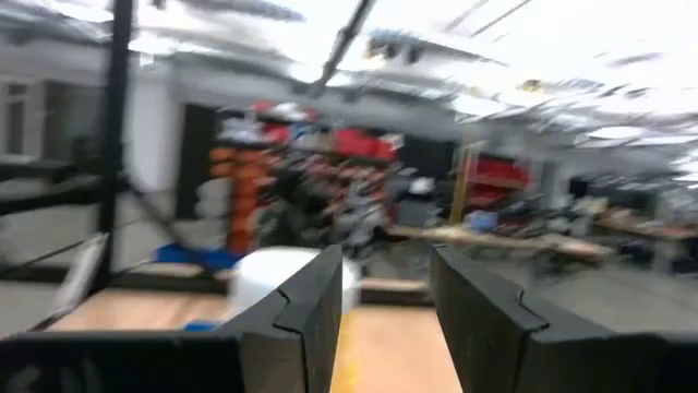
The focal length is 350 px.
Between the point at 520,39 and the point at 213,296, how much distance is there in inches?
165.53

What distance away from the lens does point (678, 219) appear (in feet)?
14.589

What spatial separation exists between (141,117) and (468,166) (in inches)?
164.13

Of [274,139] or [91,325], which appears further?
[274,139]

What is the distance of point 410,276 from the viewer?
280.9cm

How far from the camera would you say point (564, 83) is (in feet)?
14.508

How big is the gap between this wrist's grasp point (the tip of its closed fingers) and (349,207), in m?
2.259

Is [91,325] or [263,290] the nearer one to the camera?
[263,290]

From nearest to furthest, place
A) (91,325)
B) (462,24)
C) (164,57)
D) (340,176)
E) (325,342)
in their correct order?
(325,342) → (91,325) → (340,176) → (462,24) → (164,57)

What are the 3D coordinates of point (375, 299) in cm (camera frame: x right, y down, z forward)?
(5.6, 22.8, 79.9)

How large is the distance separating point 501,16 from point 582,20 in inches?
30.55

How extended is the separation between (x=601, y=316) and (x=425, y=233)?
2017 millimetres

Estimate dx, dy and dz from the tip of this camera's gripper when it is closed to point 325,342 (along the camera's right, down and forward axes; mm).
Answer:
(-16, 12, -34)

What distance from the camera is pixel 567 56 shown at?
395.7 centimetres

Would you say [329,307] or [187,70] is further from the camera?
[187,70]

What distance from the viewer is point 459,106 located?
479.1 cm

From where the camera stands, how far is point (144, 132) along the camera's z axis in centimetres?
443.1

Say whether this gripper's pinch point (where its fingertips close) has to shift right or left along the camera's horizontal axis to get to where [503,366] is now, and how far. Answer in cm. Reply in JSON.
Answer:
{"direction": "right", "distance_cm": 1.7}

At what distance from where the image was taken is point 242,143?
8.658 ft

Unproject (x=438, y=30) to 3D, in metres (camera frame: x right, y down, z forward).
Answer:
(0.968, -1.849, 3.861)

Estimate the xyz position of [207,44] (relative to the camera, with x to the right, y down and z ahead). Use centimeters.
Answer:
(-171.0, -184.7, 420.6)

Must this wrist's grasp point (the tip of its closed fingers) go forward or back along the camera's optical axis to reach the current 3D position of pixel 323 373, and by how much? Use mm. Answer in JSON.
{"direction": "back", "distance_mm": 34}

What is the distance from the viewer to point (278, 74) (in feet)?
15.006

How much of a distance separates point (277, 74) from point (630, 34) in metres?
3.916

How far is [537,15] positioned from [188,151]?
3892mm

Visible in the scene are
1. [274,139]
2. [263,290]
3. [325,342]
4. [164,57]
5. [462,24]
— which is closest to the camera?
[325,342]

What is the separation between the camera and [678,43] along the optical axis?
11.720 feet
